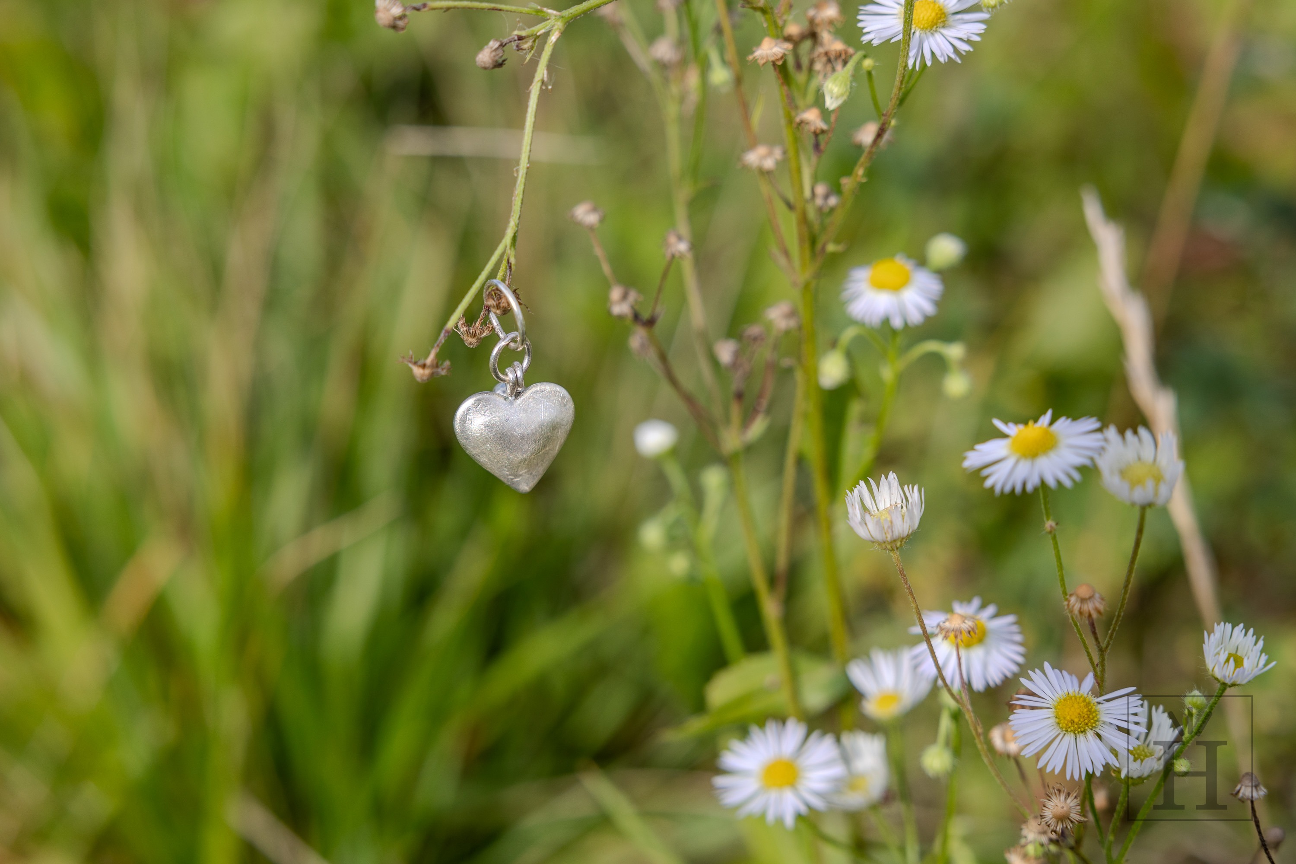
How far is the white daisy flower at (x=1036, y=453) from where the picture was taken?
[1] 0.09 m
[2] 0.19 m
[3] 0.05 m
2
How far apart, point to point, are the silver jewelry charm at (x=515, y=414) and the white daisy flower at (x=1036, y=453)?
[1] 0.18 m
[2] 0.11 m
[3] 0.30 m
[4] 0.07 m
4
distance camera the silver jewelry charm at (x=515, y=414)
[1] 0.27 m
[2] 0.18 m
2
